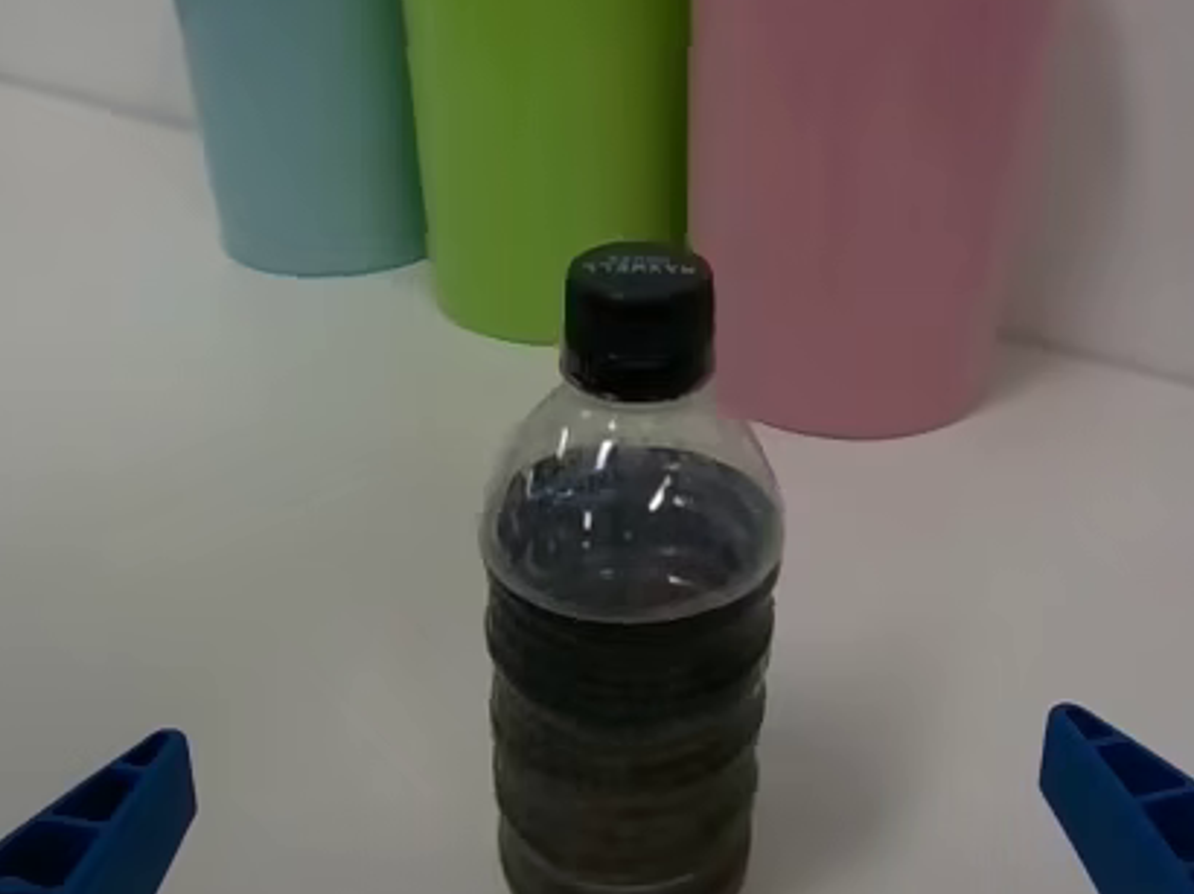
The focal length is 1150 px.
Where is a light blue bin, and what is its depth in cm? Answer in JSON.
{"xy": [292, 48], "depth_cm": 60.7}
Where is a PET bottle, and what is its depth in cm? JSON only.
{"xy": [633, 627], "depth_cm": 23.7}
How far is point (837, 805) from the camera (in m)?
0.345
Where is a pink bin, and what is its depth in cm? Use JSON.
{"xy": [883, 144], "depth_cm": 45.5}
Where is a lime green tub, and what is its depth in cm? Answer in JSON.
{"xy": [543, 82], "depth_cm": 53.2}
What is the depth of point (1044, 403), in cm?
55.9
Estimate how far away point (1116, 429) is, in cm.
53.7
